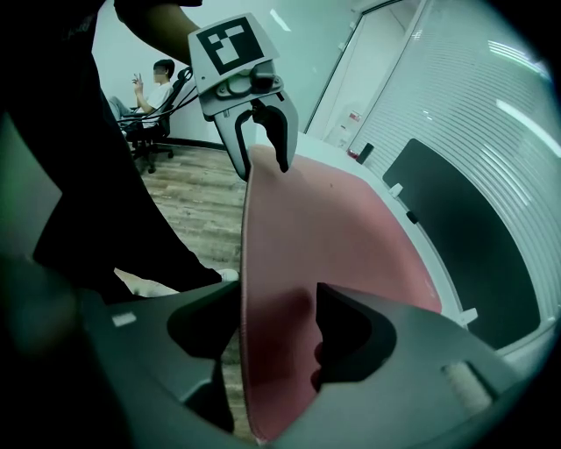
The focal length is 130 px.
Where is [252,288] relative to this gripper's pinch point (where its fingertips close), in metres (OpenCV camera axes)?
(-0.015, 0.001, -0.011)

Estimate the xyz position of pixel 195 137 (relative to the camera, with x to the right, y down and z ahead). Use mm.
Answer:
(-1189, -1153, 1483)

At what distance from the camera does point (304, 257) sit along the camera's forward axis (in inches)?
4.72

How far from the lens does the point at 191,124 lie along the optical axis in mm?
1334

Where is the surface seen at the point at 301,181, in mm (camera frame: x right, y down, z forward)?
(30, -58, 191)

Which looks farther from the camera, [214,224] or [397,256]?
[214,224]

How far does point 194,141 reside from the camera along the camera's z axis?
1.52 metres

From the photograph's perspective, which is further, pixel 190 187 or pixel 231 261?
pixel 190 187

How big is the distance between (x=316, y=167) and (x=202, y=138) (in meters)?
1.98

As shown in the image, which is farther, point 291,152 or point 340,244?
point 291,152

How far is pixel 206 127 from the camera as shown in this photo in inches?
56.43

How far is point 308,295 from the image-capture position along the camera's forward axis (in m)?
0.10

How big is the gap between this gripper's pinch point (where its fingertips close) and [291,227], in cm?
5.6

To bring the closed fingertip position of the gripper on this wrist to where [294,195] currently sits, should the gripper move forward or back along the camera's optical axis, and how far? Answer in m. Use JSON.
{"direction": "forward", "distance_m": 0.052}

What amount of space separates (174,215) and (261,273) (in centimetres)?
115.5

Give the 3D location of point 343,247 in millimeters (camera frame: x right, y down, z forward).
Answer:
(69, 31, 137)

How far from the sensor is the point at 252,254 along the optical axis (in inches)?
4.29

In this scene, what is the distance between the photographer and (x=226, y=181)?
4.435ft

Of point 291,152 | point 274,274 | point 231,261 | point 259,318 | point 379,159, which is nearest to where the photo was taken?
point 259,318

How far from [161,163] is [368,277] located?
199.5 centimetres

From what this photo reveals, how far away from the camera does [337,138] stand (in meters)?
1.62

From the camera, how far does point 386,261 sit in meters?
0.14

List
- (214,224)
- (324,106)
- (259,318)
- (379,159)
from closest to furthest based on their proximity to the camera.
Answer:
(259,318)
(379,159)
(214,224)
(324,106)

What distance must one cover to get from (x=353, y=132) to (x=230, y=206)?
1.11m

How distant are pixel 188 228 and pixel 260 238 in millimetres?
1022

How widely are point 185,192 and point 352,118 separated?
7.169ft

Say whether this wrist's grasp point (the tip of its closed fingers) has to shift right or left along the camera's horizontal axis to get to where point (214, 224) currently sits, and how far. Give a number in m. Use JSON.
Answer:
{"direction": "left", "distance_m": 0.514}
